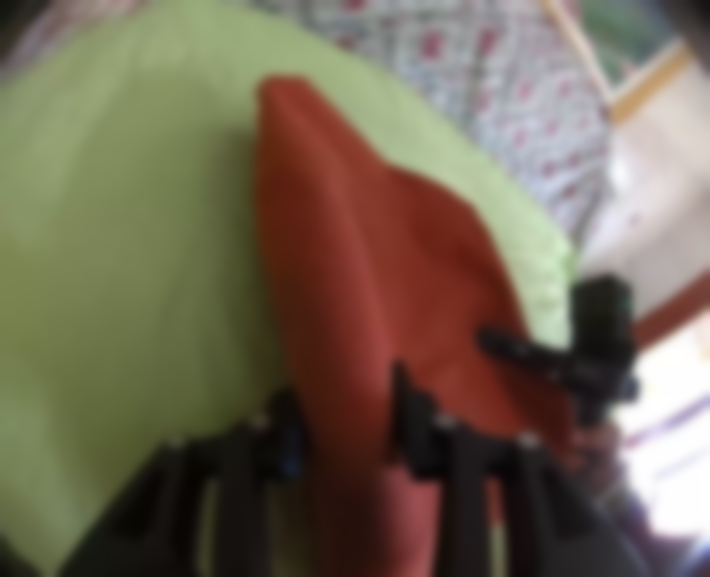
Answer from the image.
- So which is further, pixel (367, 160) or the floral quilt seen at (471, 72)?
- Probably the floral quilt seen at (471, 72).
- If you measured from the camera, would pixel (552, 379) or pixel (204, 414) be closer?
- Pixel (204, 414) is the nearer one.
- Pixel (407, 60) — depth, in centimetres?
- Maybe 32.9 centimetres.
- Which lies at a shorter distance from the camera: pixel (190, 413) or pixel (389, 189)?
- It looks like pixel (190, 413) is nearer.
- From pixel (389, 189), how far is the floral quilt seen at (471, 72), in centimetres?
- About 37.1 centimetres apart.
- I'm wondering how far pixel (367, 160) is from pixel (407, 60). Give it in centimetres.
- Straight line: 30.5 centimetres.
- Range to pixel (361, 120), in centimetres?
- It's 27.8 centimetres away.
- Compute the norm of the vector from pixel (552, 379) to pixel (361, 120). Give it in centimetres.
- Estimated: 31.3 centimetres.
